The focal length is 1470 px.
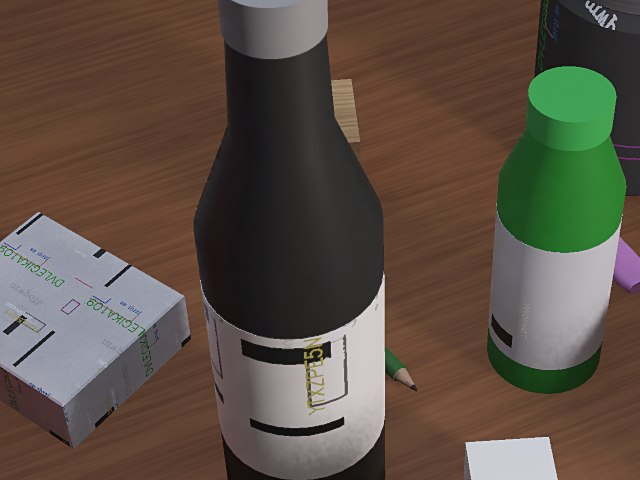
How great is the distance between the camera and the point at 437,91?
71.9 centimetres

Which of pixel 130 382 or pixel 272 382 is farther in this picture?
pixel 130 382

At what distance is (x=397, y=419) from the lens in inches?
22.80

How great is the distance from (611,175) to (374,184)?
0.573 feet

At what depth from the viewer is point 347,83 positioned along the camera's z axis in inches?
25.93

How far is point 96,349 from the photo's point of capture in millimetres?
573

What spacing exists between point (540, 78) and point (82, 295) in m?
0.207

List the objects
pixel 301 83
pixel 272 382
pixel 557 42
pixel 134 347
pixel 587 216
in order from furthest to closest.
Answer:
pixel 557 42 → pixel 134 347 → pixel 587 216 → pixel 272 382 → pixel 301 83

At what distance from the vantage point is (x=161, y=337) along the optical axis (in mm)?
591

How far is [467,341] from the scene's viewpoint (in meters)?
0.606

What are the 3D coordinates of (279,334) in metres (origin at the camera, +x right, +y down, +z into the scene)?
(-0.013, 0.029, 0.457)

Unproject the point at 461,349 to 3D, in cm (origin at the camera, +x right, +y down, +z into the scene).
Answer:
(5.8, 4.5, 60.3)

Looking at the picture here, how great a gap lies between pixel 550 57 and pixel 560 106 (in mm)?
137

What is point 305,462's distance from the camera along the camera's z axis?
50.5 centimetres

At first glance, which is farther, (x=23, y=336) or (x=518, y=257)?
(x=23, y=336)

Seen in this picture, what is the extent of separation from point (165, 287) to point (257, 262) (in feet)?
0.530

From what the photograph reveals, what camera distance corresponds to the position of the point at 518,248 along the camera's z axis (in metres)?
0.536
